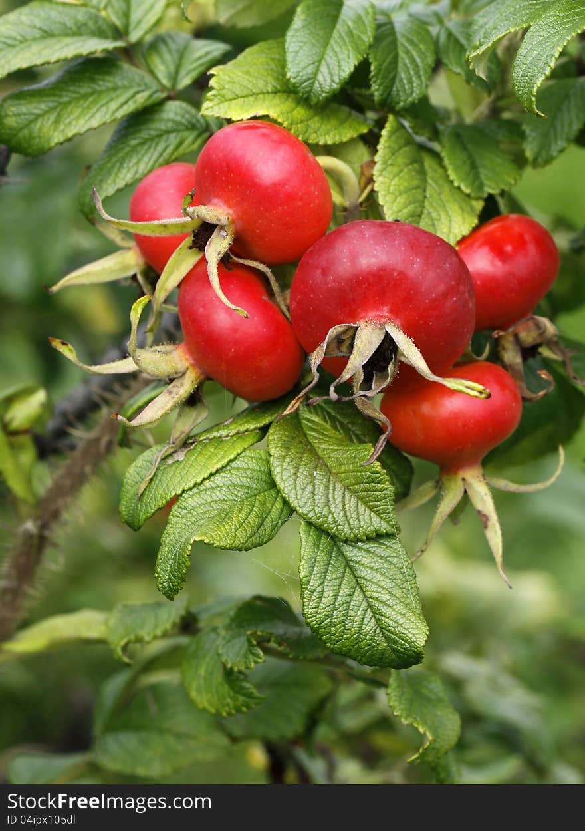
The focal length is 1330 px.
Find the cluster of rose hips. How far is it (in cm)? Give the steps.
Position in the image: (338, 307)
Opposite edges: (98, 199), (534, 394)
Size in pixels = sqrt((534 - 98)^2 + (394 - 199)^2) = 478 px
True size ≈ 7.6 cm
Depth = focal length * true size / size in pixels = 1330 * 7.6 / 478 = 21.1 cm
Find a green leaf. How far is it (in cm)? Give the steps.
Position in the image: (276, 98)
Opposite edges: (213, 70), (360, 134)
Size in pixels = sqrt((360 - 213)^2 + (134 - 70)^2) = 160 px
True size ≈ 2.8 cm
Depth = focal length * true size / size in pixels = 1330 * 2.8 / 160 = 23.3 cm
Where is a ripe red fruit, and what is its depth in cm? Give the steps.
Position in the image: (457, 441)
Opposite edges: (449, 371), (508, 584)
Size in pixels = sqrt((508 - 449)^2 + (584 - 371)^2) = 221 px
True size ≈ 3.6 cm
Depth = focal length * true size / size in pixels = 1330 * 3.6 / 221 = 21.7 cm
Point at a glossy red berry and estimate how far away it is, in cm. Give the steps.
Position in the image: (385, 289)
Opposite edges: (295, 274), (473, 303)
Size in pixels = sqrt((473 - 295)^2 + (303 - 274)^2) = 180 px
True size ≈ 2.7 cm
Depth = focal length * true size / size in pixels = 1330 * 2.7 / 180 = 20.0 cm
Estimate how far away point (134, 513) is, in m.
0.22
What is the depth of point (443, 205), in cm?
23.1
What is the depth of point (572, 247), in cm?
28.7
